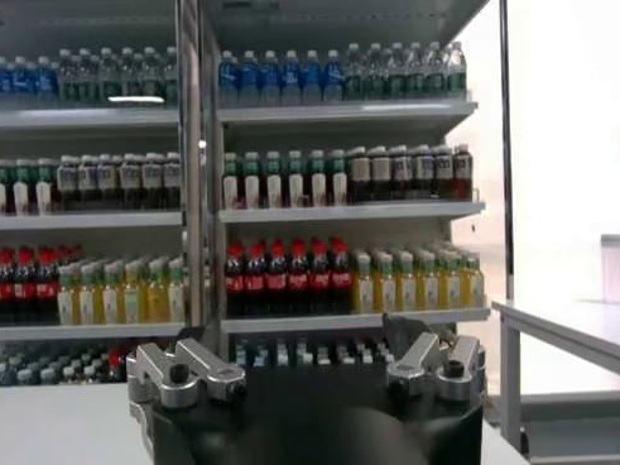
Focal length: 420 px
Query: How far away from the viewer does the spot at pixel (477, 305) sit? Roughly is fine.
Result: About 140 cm
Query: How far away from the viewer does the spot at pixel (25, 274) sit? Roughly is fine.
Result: About 131 cm
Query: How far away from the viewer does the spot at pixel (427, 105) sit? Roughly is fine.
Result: About 141 cm
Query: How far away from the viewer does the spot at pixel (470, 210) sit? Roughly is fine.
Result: About 141 cm
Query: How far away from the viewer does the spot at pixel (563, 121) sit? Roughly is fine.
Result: About 199 cm
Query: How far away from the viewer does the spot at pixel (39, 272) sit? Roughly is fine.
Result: About 131 cm
